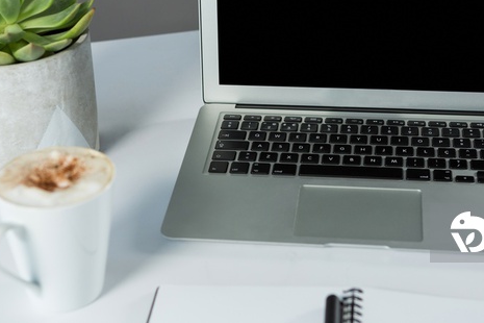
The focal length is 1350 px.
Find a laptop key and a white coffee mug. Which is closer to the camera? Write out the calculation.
Laptop key: at (351, 171), depth ≈ 118.7 cm
White coffee mug: at (55, 237), depth ≈ 101.4 cm
Compare the depths: 101.4 < 118.7
Answer: white coffee mug
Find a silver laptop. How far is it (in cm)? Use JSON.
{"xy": [362, 61], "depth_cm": 127.3}
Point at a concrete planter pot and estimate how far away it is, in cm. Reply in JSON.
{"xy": [14, 109], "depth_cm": 115.9}
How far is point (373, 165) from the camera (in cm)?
119.7
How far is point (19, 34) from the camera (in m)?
1.156
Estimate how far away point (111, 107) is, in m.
1.349
